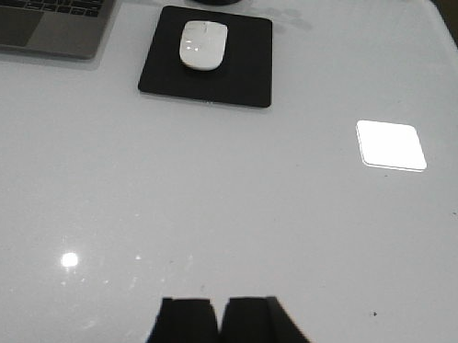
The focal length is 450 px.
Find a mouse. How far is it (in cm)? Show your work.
Pixel: (203, 44)
Edges: (181, 41), (224, 49)
Size in pixels = sqrt((224 - 181)^2 + (49 - 41)^2) = 44 px
Physical size ≈ 5.7 cm
Depth = focal length * physical size / size in pixels = 450 * 5.7 / 44 = 58.3 cm
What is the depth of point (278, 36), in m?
0.65
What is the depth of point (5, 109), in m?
0.51
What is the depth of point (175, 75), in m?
0.57
